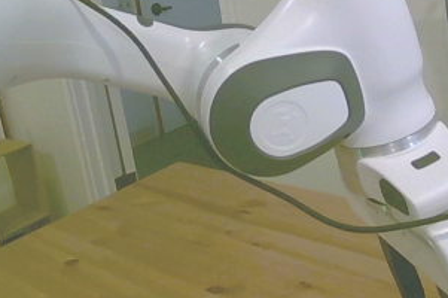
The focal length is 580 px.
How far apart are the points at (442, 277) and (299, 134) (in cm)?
16.1
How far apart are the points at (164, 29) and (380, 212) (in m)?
0.244
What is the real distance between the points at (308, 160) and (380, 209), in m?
0.131
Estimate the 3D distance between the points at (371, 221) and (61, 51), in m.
0.311
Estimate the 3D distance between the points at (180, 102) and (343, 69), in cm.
16.7
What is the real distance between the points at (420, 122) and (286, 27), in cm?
12.5
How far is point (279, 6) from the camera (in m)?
0.423
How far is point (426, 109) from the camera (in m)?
0.441
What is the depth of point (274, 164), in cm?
40.0
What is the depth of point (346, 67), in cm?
39.9
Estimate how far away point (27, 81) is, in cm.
42.2
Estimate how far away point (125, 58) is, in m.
0.473
